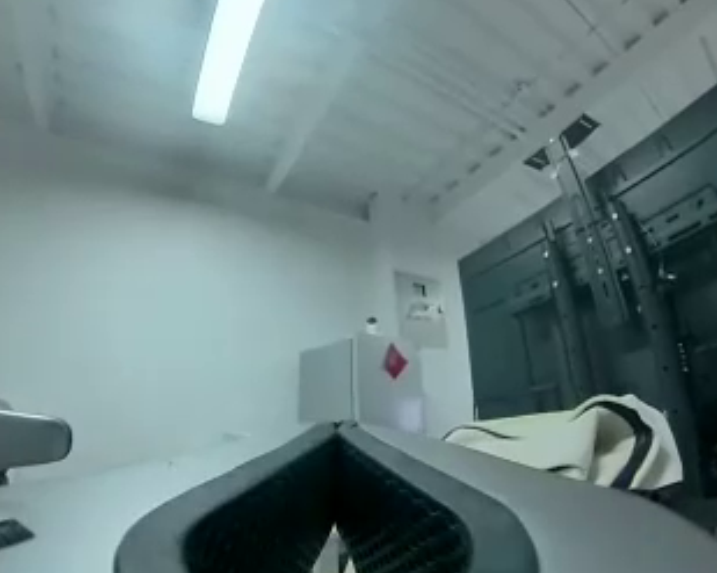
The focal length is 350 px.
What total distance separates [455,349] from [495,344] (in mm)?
1598

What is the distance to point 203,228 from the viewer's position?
2.268 m

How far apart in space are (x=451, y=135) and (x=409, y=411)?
1.946m

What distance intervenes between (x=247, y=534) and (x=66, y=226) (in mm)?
2512

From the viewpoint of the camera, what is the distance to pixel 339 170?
2765 mm

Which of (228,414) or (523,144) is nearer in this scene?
(228,414)

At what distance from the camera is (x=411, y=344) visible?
210.7 cm

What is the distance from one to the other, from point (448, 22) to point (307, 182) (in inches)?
66.27

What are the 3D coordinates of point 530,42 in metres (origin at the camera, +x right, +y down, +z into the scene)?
(1.054, -1.430, 1.698)

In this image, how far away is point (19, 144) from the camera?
170.3 centimetres

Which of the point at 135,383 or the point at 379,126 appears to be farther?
the point at 379,126

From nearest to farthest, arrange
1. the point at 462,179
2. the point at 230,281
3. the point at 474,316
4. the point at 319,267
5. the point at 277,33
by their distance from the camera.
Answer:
1. the point at 474,316
2. the point at 277,33
3. the point at 230,281
4. the point at 319,267
5. the point at 462,179

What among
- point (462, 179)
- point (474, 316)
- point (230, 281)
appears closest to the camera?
point (474, 316)

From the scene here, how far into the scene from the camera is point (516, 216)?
349.4 centimetres

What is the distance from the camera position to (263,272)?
2.384 m

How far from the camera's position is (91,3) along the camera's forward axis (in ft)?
4.029

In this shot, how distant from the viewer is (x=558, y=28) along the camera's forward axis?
1595mm

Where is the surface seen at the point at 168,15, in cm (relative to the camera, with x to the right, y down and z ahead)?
(-102.2, -144.1, 140.4)

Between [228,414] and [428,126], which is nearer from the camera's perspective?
[228,414]

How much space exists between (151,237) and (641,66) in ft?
10.947

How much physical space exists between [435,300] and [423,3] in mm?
2121

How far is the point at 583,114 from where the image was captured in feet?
2.901

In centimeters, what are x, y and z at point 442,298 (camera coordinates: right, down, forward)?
(69.9, 10.3, 291.5)
